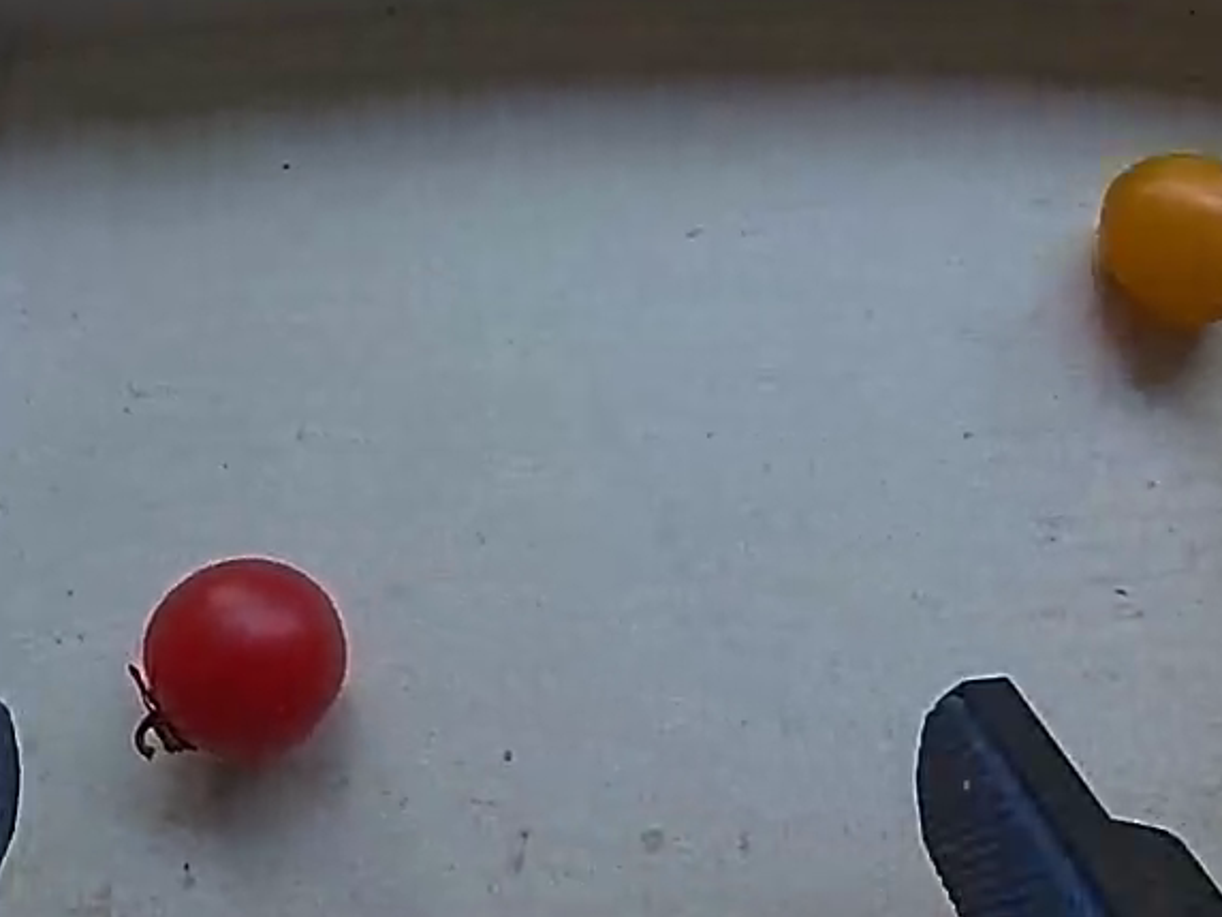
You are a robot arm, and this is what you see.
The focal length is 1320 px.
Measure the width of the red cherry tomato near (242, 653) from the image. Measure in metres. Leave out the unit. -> 0.022
